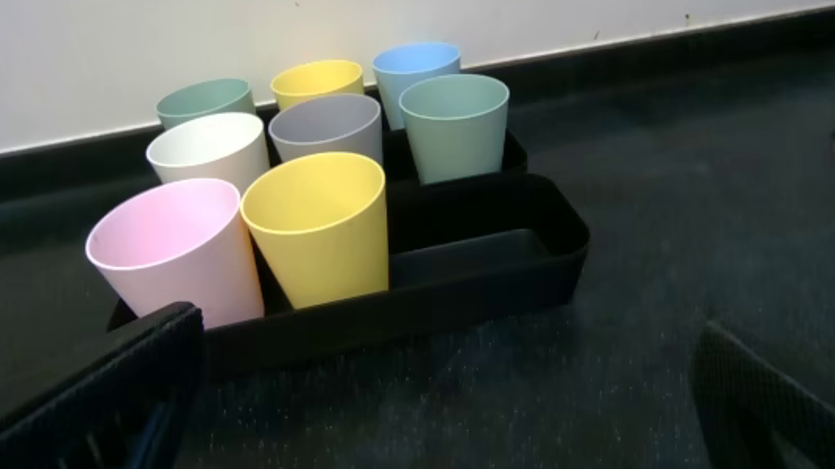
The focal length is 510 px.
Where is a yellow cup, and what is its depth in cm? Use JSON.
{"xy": [314, 201], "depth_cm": 32.5}
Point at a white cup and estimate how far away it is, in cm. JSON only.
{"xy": [177, 150], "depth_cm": 37.9}
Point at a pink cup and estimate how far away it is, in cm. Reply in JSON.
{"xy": [199, 262], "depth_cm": 25.7}
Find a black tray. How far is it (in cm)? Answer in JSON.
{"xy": [490, 234], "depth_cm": 36.6}
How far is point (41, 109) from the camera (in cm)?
49.1
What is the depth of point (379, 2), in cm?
49.7
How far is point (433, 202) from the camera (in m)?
0.348
